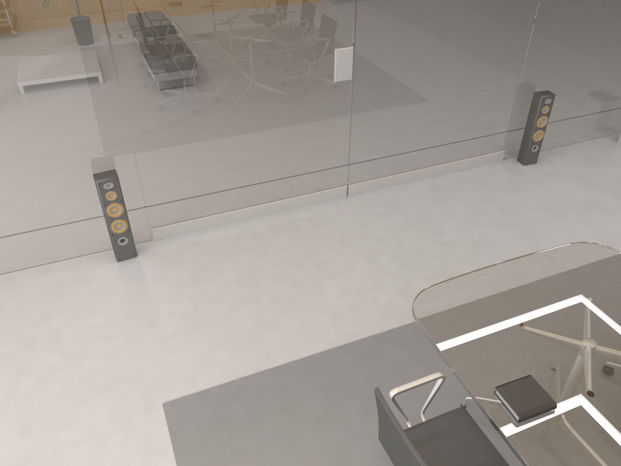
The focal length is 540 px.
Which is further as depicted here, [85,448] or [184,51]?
[184,51]

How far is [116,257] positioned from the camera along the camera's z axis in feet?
13.3

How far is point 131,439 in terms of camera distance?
9.37 feet

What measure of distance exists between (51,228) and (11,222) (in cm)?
26

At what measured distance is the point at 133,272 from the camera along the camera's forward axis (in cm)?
396

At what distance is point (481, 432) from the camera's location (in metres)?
2.42

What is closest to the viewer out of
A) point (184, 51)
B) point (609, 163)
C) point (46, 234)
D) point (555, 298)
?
point (555, 298)

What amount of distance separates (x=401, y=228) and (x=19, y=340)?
113 inches

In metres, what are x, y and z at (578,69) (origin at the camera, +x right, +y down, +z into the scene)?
(2.53, -1.54, 5.08)

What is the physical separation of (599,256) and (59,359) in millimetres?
3205

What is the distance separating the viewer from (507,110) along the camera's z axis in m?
4.99

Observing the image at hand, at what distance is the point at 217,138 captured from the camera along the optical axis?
400cm

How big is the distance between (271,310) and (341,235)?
100 cm

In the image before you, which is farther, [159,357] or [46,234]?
[46,234]

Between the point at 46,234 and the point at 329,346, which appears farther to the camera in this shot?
the point at 46,234

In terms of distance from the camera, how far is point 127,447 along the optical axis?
2.82 m

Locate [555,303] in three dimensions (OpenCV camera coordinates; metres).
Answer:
(1.21, 0.35, 2.65)

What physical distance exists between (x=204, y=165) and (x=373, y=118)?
1.45 meters

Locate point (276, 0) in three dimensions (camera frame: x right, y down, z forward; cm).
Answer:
(-23, -156, 362)

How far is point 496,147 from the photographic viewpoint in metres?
5.21

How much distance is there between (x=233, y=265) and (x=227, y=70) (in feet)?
4.60

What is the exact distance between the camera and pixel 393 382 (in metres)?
3.15

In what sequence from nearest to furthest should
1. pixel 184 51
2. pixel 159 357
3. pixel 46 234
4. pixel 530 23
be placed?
pixel 159 357, pixel 184 51, pixel 46 234, pixel 530 23
